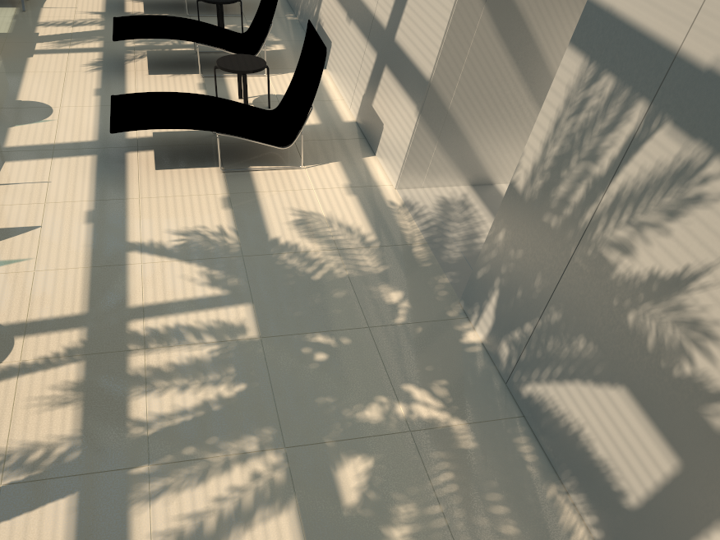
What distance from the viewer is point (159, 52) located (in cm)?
1037

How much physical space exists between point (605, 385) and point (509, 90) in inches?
153

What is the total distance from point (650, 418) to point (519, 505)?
3.08 ft

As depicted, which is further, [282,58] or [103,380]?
[282,58]

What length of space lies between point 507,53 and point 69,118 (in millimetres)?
4740

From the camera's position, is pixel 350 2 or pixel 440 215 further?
pixel 350 2

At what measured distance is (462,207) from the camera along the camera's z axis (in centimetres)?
719

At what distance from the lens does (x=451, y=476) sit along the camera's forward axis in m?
4.24

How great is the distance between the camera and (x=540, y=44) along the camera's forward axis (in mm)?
6990

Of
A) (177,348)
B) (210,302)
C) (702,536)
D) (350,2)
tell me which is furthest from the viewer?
(350,2)

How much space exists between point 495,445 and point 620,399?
92 centimetres

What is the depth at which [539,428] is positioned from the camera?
454cm

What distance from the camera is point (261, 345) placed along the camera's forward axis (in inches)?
206

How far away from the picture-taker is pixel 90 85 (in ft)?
30.2

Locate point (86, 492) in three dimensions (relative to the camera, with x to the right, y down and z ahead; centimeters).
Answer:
(-157, 127, 398)

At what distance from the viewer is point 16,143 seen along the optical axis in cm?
777

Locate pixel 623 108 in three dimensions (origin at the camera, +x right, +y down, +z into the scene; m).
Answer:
(1.49, -0.89, 4.27)

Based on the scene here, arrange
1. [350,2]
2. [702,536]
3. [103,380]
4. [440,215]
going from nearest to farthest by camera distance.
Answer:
[702,536], [103,380], [440,215], [350,2]

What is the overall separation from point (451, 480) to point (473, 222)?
3276mm

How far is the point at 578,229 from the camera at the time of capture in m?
4.48

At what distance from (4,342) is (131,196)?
2.25 metres

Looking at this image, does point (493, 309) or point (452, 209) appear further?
point (452, 209)

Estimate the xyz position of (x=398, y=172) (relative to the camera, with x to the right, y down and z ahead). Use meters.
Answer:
(0.38, -0.94, 7.38)
